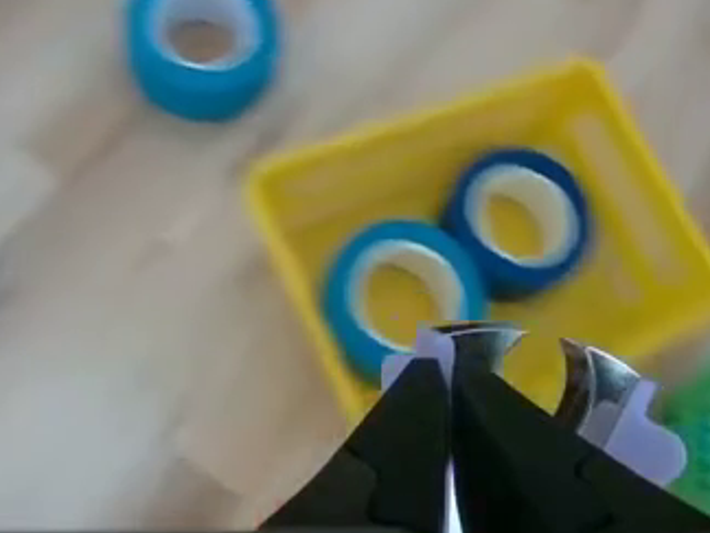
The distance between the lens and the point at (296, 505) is 64 mm.
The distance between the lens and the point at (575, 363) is 131 mm.
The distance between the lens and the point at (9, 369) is 255 mm.
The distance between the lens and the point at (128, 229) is 279 mm.
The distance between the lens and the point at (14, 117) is 284 mm.
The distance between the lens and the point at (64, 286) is 268 mm.
